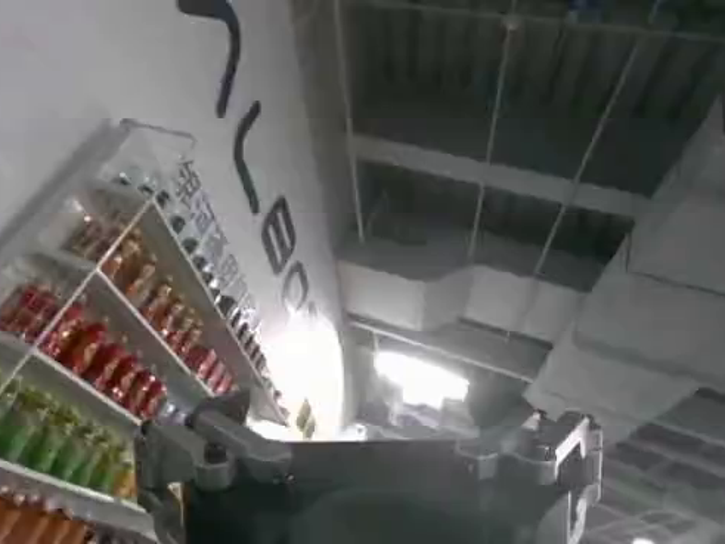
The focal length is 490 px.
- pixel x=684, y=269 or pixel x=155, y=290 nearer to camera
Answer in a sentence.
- When pixel x=684, y=269 and pixel x=155, y=290 are compared by distance to the camera, the closer is pixel x=155, y=290.
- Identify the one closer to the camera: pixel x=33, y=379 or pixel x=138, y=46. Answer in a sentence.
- Between pixel x=33, y=379 and pixel x=138, y=46, the one closer to the camera is pixel x=33, y=379.
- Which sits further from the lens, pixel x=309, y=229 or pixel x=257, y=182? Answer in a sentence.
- Between pixel x=257, y=182 and pixel x=309, y=229, the object deeper in the scene is pixel x=309, y=229.
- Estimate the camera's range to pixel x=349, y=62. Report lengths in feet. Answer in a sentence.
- Relative to the camera, pixel x=349, y=62 sits at a depth of 12.6 feet.
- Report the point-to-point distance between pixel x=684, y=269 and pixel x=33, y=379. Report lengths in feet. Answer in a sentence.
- The estimated distance from pixel x=33, y=379 to pixel x=684, y=269 is 12.0 feet.
